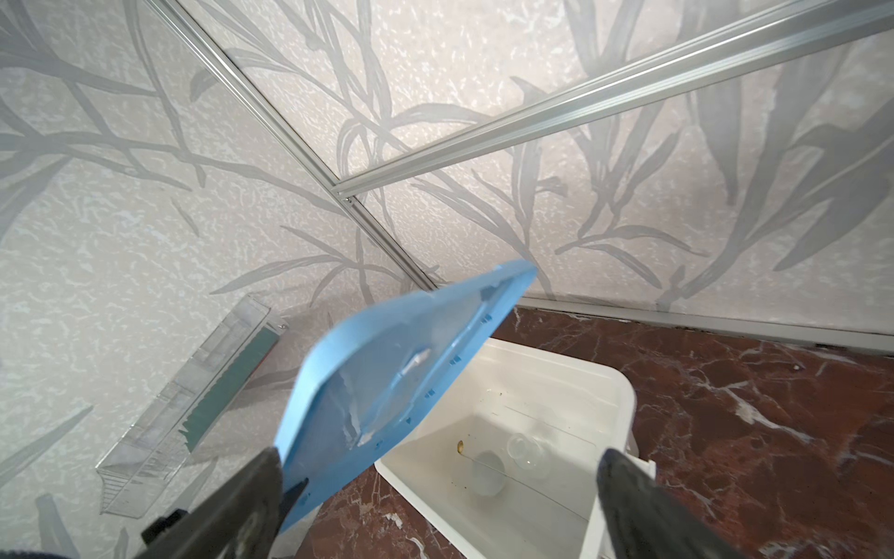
### Judging by the photo, are the gripper fingertips left of the white tub near (563,400) or right of it?
Left

### In this photo, with respect to the thin grey metal rod near (799,28), does the white tub near (563,400) appear left or right?
Left

### Moving the thin grey metal rod near (799,28) so it sits at the white tub near (563,400): farther from the camera, or closer to the camera?
Farther

### Which way in the image, up or down, should the robot move the thin grey metal rod near (799,28) to put it at the white tub near (563,400)?
Down

